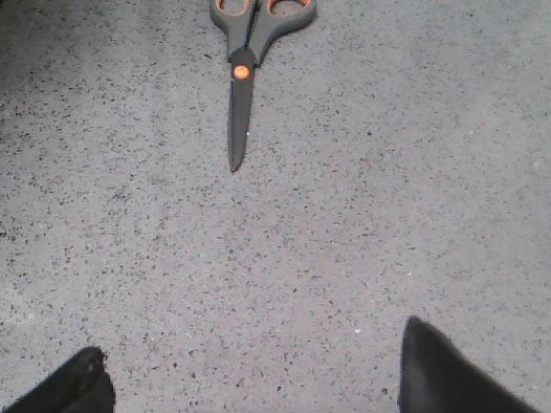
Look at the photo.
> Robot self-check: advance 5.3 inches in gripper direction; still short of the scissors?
yes
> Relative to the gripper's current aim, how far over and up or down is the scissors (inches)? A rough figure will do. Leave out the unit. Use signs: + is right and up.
+0, +3
